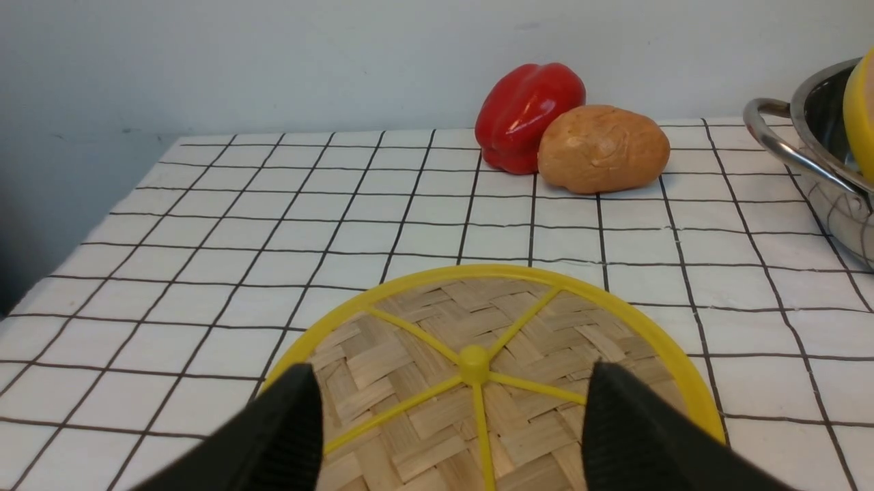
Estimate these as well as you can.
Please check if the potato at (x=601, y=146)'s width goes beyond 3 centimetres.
Yes.

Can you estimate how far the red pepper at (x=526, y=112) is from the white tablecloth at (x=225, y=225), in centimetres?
~24.1 centimetres.

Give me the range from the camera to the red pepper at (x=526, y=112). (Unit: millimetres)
~457 millimetres.

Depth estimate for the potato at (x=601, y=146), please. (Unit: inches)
~16.7 inches.

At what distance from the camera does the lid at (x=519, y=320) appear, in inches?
~12.6 inches.

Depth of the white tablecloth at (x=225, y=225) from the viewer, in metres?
~0.467 metres.

